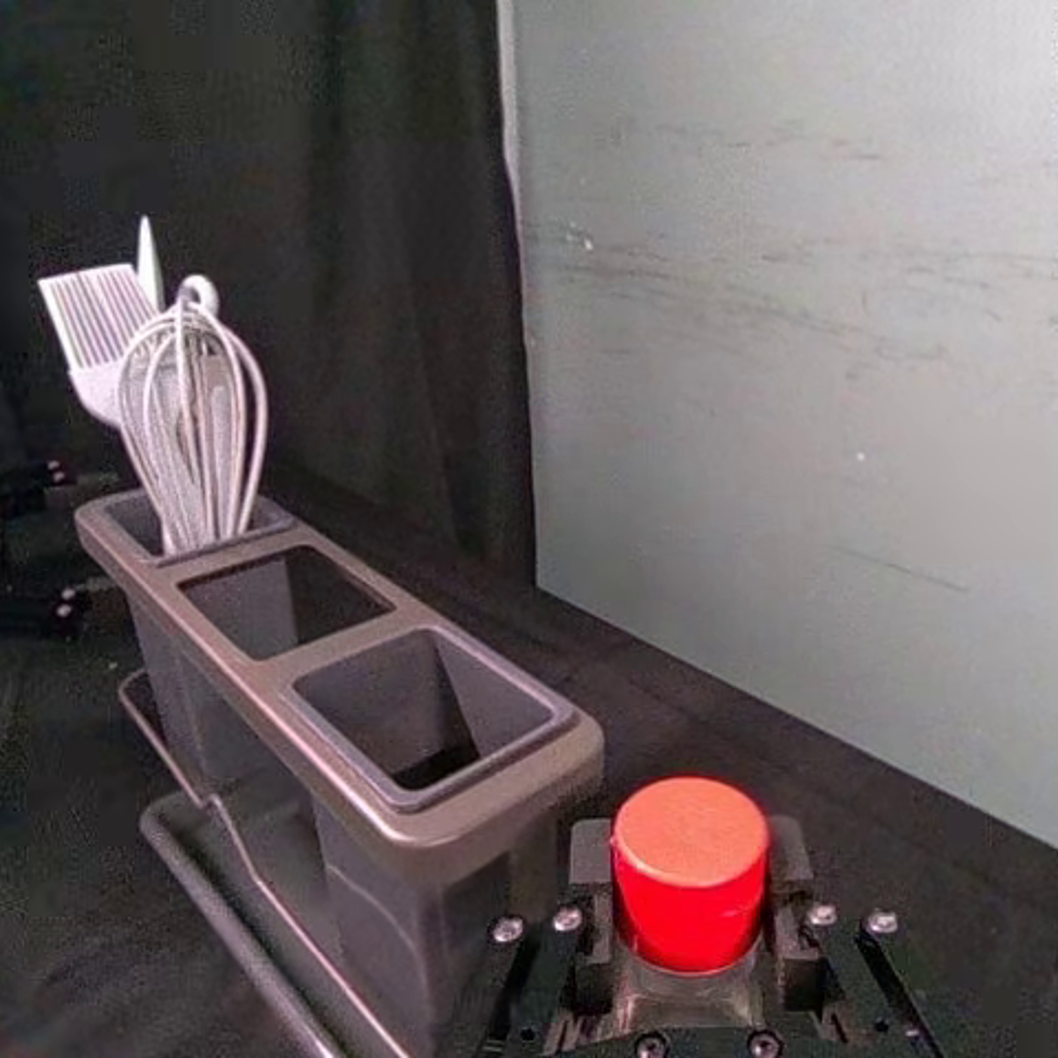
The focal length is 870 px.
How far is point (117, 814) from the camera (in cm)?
40.0
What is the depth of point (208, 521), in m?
0.303
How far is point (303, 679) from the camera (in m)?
0.229
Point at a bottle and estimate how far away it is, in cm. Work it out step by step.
Location: (693, 867)
Endpoints: (618, 907), (759, 912)
Size in pixels = sqrt((759 - 618)^2 + (912 - 907)^2) = 141 px
Actual size ≈ 2.3 cm
Distance = focal length * actual size / size in pixels = 870 * 2.3 / 141 = 14.2 cm
